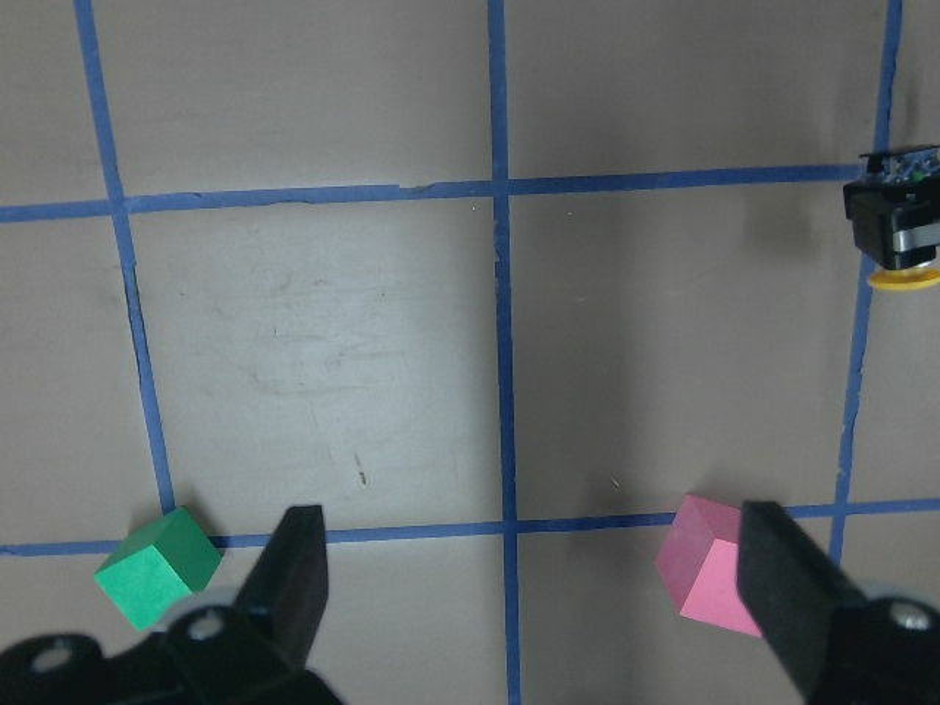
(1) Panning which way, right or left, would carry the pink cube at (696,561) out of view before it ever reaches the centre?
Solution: Left.
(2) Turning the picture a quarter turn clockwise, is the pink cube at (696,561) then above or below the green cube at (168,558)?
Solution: Below.
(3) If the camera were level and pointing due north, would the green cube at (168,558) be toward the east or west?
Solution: West.
